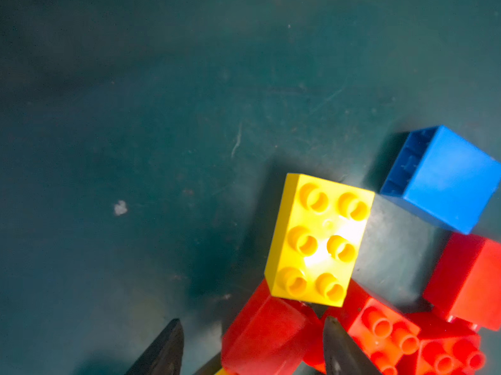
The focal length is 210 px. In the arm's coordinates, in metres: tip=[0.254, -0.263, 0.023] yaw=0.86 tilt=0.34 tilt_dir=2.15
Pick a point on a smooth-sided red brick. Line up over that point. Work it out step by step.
Smooth-sided red brick: pixel (264, 334)
Where the gripper would land: (253, 312)
Error right in the image ≈ 0.005 m
Error up in the image ≈ -0.005 m
Image right, in the arm's axes = (cos(yaw), sin(yaw)) = (cos(0.86), sin(0.86)) = (0.652, 0.758)
Image up, in the arm's axes = (-sin(yaw), cos(yaw)) = (-0.758, 0.652)
Move = error right × image right + error up × image up = 0.005 × (0.652, 0.758) + (-0.005) × (-0.758, 0.652) = (0.007, 0.001) m
Target = tip + move = (0.254, -0.263) + (0.007, 0.001) = (0.261, -0.262) m
Distance to move = √(0.007² + 0.001²) = 0.007 m
Lined up already (within 0.02 m)? 0.007 < 0.02, so yes
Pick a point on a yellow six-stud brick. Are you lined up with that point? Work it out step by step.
Yellow six-stud brick: pixel (319, 239)
Where the gripper would land: (253, 312)
Error right in the image ≈ 0.025 m
Error up in the image ≈ 0.035 m
Image right, in the arm's axes = (cos(yaw), sin(yaw)) = (cos(0.86), sin(0.86)) = (0.652, 0.758)
Image up, in the arm's axes = (-sin(yaw), cos(yaw)) = (-0.758, 0.652)
Move = error right × image right + error up × image up = 0.025 × (0.652, 0.758) + 0.035 × (-0.758, 0.652) = (-0.010, 0.042) m
Target = tip + move = (0.254, -0.263) + (-0.010, 0.042) = (0.244, -0.221) m
Distance to move = √((-0.010)² + 0.042²) = 0.043 m
Lined up (within 0.02 m)? 0.043 ≥ 0.02, so no
